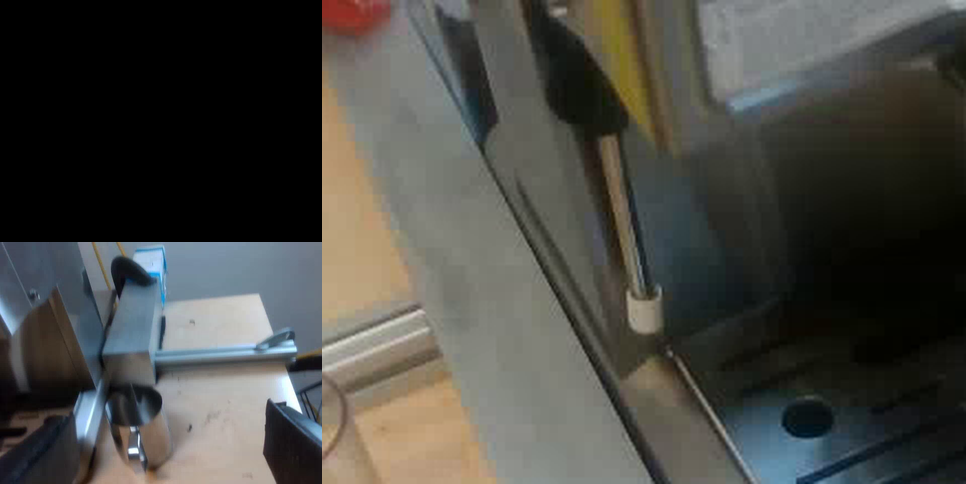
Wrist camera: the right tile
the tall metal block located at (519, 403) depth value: 20 in
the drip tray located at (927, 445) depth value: 17 in
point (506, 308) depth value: 21 in
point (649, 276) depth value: 18 in
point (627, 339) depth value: 19 in
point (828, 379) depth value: 19 in
